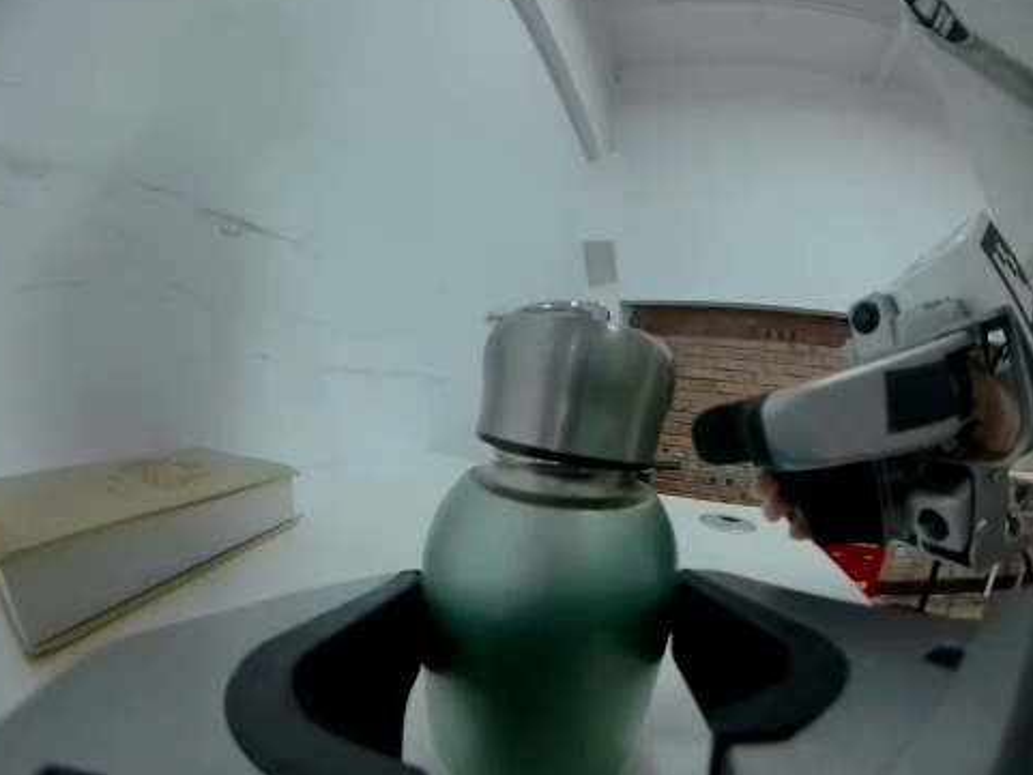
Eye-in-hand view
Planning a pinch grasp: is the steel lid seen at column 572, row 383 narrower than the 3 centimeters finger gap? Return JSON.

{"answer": false}

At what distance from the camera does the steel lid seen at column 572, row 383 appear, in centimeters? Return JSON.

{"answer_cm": 8.4}

